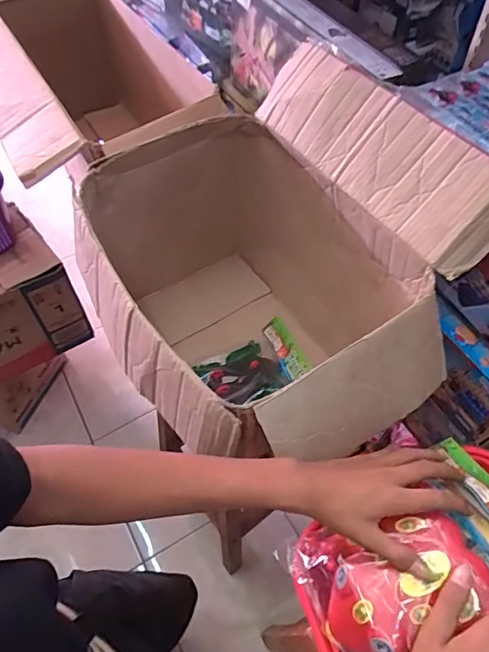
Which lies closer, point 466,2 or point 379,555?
point 379,555

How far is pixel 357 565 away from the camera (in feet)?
1.45

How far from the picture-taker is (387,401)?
55.2cm

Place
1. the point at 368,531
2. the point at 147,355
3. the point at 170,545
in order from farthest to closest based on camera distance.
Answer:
the point at 170,545, the point at 147,355, the point at 368,531

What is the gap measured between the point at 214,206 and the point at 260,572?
3.192 ft

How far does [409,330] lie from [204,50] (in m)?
0.96

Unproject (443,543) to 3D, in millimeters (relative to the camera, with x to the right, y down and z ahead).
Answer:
(177, 194, 430)

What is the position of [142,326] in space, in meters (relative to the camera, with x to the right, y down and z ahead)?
(-0.114, 0.000, 0.543)

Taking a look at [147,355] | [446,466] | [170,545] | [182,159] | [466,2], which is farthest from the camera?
[170,545]

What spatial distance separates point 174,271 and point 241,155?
0.27 m

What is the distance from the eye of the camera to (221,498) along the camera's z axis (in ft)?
1.41

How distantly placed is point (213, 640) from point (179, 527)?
0.914ft

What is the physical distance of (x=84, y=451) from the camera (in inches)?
15.94

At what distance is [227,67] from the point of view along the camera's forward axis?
108.3 centimetres

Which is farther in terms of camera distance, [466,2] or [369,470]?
[466,2]

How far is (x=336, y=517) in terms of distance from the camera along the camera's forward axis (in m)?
0.44

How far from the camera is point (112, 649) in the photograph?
0.45 meters

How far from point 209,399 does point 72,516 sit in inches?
6.31

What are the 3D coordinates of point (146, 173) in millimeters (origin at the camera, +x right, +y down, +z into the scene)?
(-153, -238, 754)

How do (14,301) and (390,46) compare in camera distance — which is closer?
(390,46)

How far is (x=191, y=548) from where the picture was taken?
134.7cm

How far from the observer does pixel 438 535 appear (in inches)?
17.23

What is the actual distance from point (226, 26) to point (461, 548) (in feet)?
3.40
